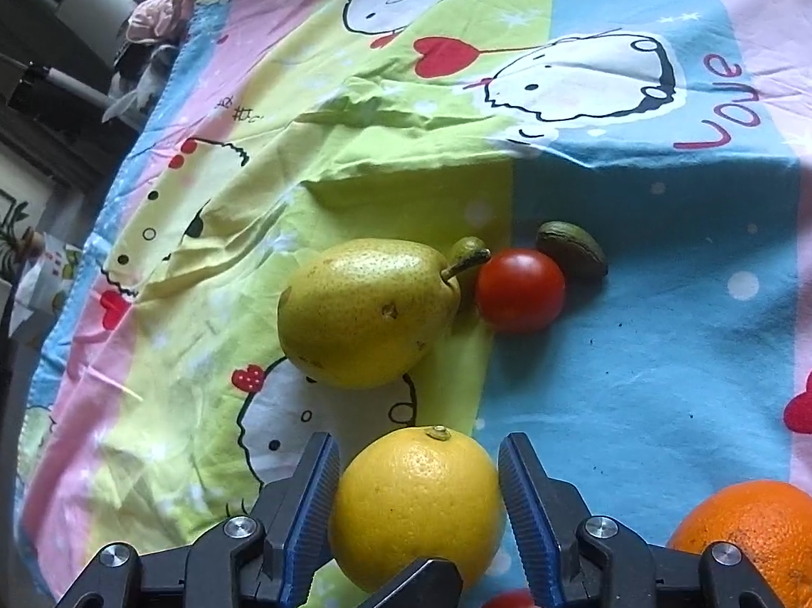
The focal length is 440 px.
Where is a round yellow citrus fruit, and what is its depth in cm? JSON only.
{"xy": [418, 507], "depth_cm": 10.5}
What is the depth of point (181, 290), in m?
0.24
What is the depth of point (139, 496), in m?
0.18
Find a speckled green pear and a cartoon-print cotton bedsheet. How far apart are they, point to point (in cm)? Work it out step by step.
Speckled green pear: pixel (368, 322), depth: about 13.4 cm
Cartoon-print cotton bedsheet: pixel (635, 343), depth: about 14.4 cm
Offset in the image plane: about 9.3 cm
Depth offset = 14.4 - 13.4 = 1.0 cm
Distance = sqrt(offset in the image plane^2 + depth offset^2) = sqrt(9.3^2 + 1.0^2) = 9.4 cm
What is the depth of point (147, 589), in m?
0.06
